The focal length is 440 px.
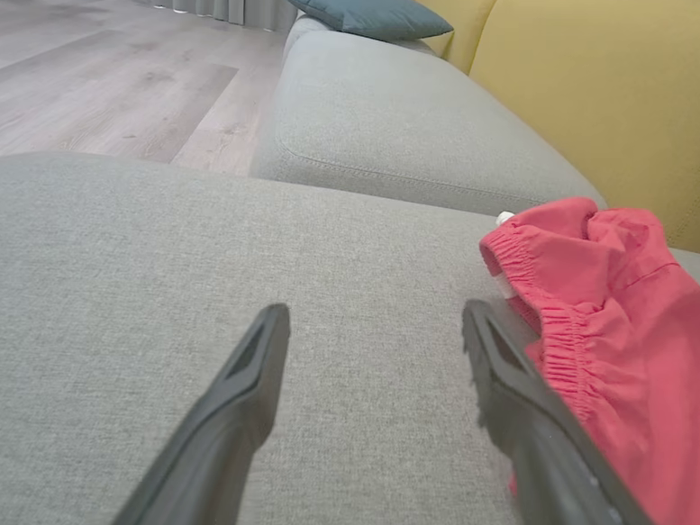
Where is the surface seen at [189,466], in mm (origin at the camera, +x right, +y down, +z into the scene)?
(-23, 30, 64)

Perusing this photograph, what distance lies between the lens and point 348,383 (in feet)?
0.727

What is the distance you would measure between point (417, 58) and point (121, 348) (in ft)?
4.200

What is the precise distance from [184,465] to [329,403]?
5.95 inches

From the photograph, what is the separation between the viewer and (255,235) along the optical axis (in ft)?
1.059

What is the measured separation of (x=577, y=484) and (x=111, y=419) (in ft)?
0.615

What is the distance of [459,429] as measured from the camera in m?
0.211

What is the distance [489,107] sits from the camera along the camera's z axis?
0.955m

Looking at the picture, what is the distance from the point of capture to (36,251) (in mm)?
270

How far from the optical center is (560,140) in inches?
36.29

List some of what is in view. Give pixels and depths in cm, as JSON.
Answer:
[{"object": "yellow backrest", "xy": [697, 87], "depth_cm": 60.7}]

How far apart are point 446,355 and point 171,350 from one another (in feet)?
0.482

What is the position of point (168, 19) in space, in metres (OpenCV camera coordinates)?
(-1.184, -1.589, 2.944)

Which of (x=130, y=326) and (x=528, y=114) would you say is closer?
(x=130, y=326)

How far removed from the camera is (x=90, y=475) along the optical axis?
0.549 feet

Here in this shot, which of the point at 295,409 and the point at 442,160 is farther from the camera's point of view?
the point at 442,160

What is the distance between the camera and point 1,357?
203 millimetres
